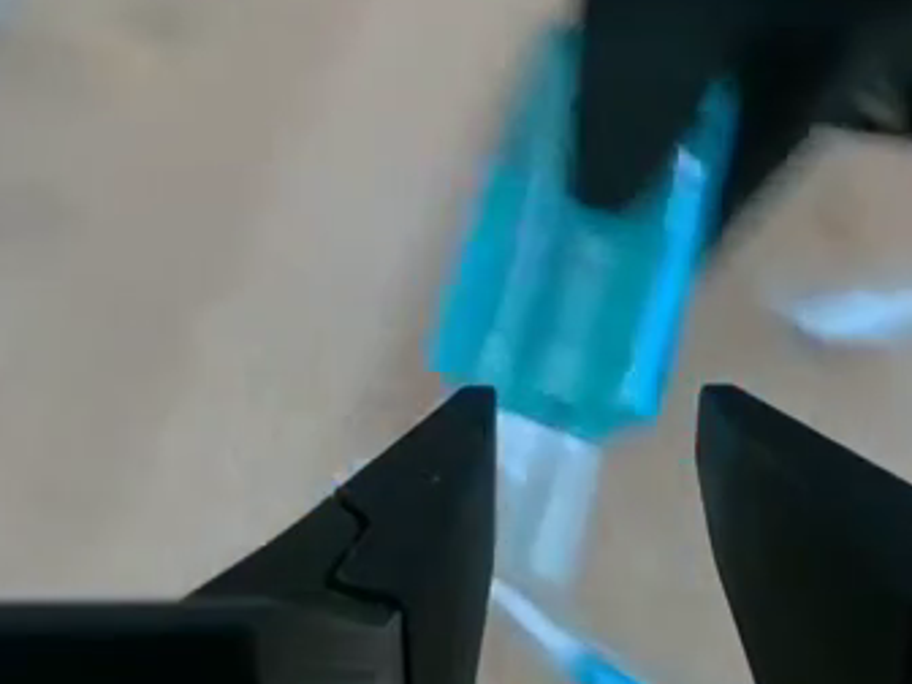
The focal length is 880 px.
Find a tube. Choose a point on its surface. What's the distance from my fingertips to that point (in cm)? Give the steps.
Where the fingertips would meet: pixel (593, 415), depth ~ 11.0 cm
Tube: pixel (587, 283), depth ~ 12.7 cm
Forward = object depth - fingertip depth = 12.7 - 11.0 = 1.7 cm
Right of the fingertips ~ 0.1 cm
Down from the fingertips ~ -1.6 cm
Distance = sqrt(forward**2 + right**2 + down**2) = sqrt(1.7**2 + 0.1**2 + (-1.6)**2) = 2.3 cm
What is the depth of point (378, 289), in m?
0.26
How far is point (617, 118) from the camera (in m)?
0.13
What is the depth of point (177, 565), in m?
0.21
